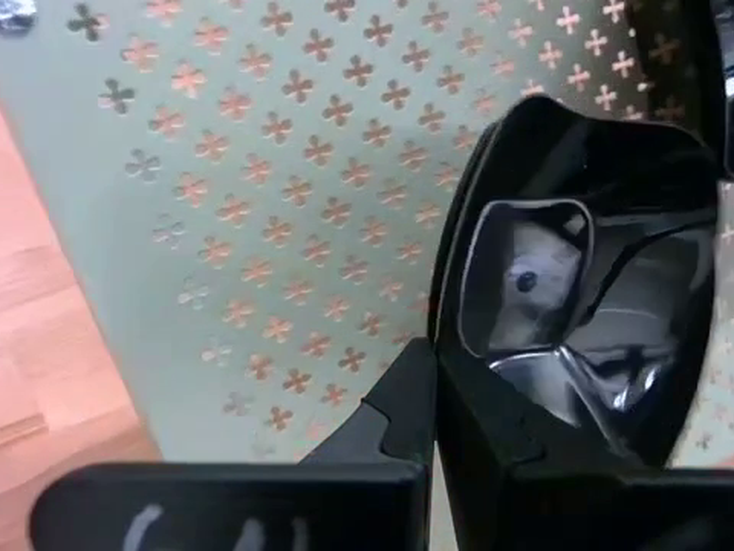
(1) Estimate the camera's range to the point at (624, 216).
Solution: Somewhere near 5 inches.
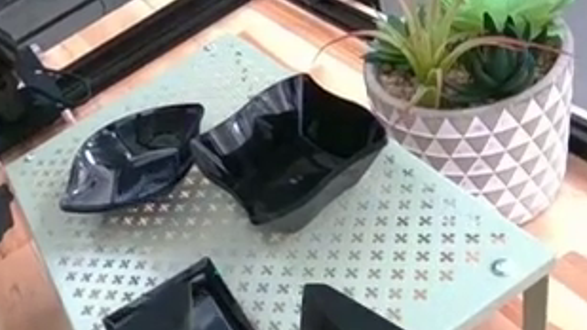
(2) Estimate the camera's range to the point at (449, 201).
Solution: Somewhere near 13 inches.
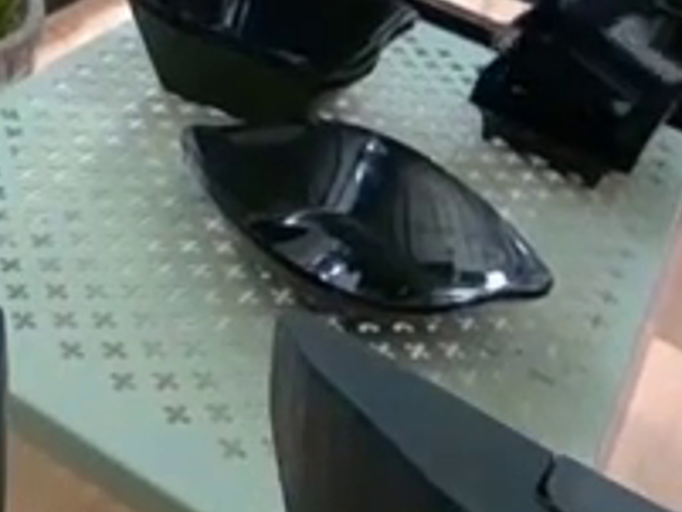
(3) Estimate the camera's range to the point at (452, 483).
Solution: Somewhere near 3 inches.
